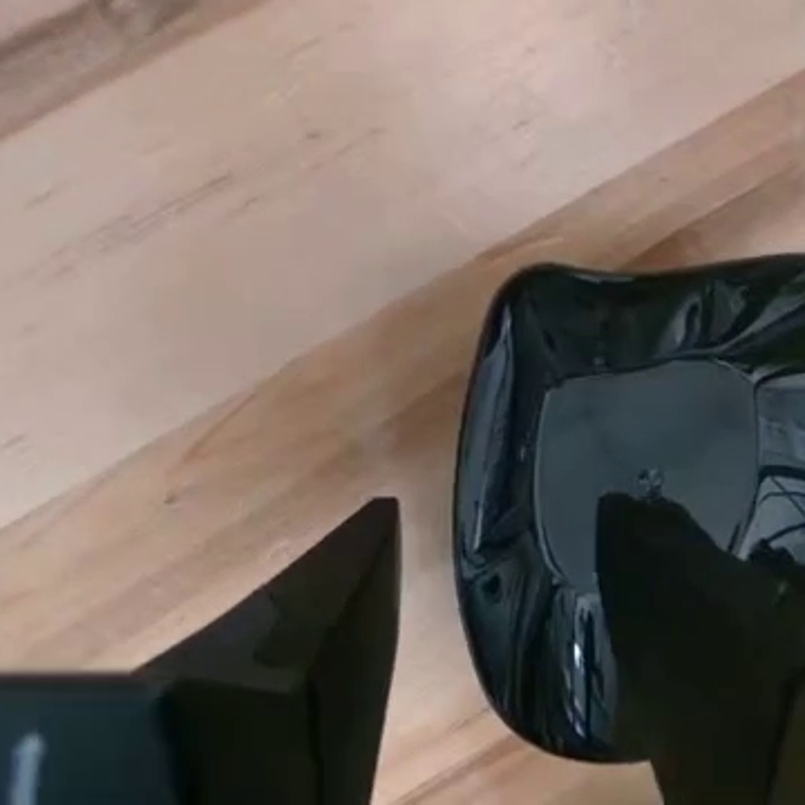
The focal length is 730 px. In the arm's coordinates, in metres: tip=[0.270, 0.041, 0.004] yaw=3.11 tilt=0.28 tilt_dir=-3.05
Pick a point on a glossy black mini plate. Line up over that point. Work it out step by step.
Glossy black mini plate: pixel (723, 390)
Spot straight below the gripper: (504, 536)
Error right in the image ≈ 0.026 m
Error up in the image ≈ 0.024 m
Image right, in the arm's axes = (cos(yaw), sin(yaw)) = (cos(3.11), sin(3.11)) = (-1.000, 0.032)
Image up, in the arm's axes = (-sin(yaw), cos(yaw)) = (-0.032, -1.000)
Move = error right * image right + error up * image up = 0.026 * (-1.000, 0.032) + 0.024 * (-0.032, -1.000) = (-0.027, -0.023) m
New position = tip + move = (0.270, 0.041) + (-0.027, -0.023) = (0.243, 0.018) m
Distance to move = sqrt((-0.027)^2 + (-0.023)^2) = 0.035 m
Lined up already (within 0.02 m)? 0.035 >= 0.02, so no
